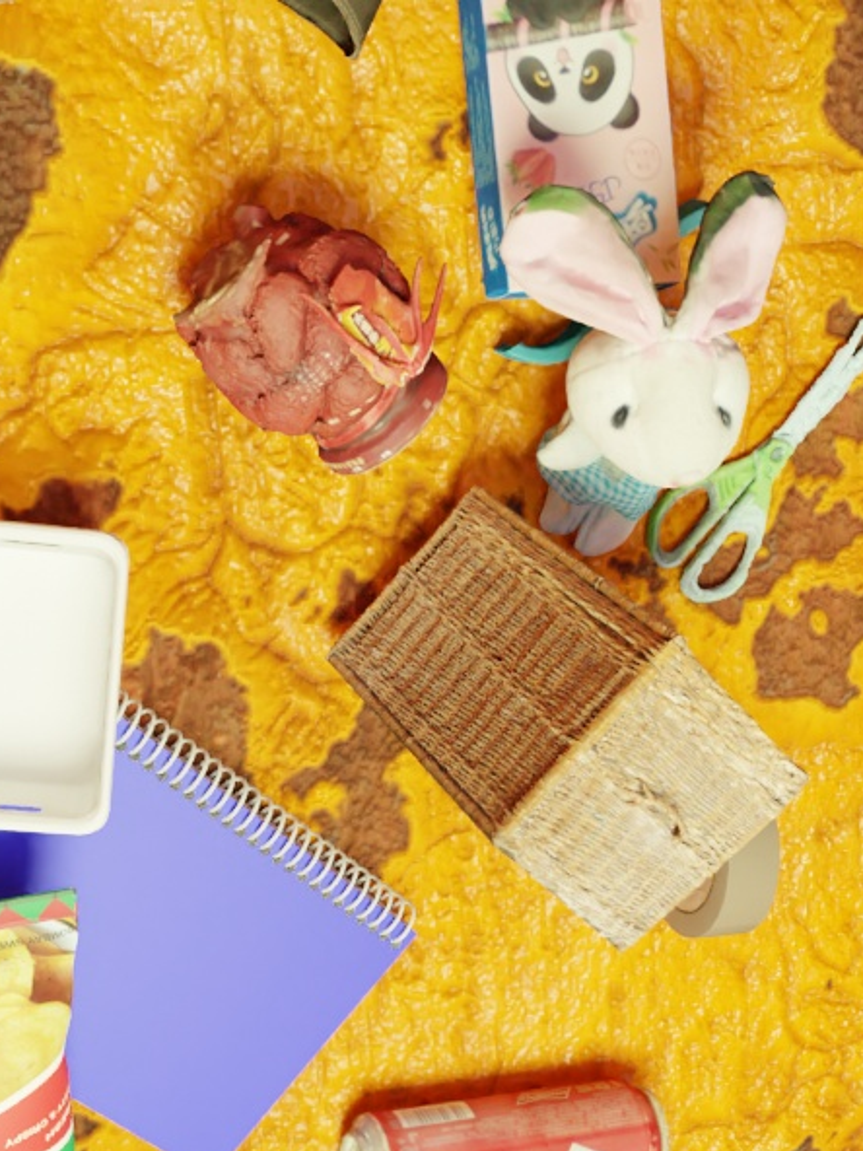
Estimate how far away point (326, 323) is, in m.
0.716
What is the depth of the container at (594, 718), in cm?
80.6
